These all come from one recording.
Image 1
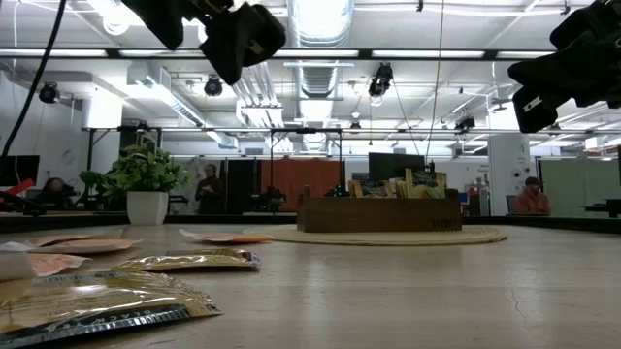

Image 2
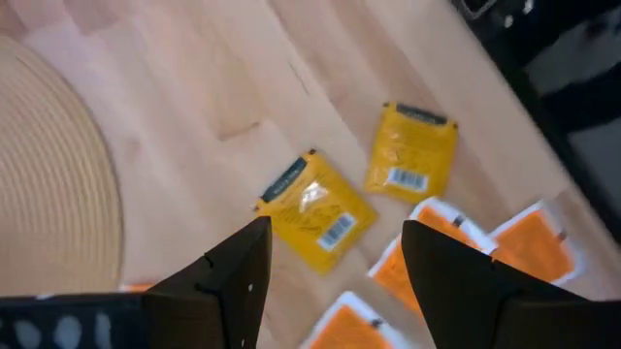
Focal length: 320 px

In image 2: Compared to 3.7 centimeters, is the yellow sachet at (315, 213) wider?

Yes

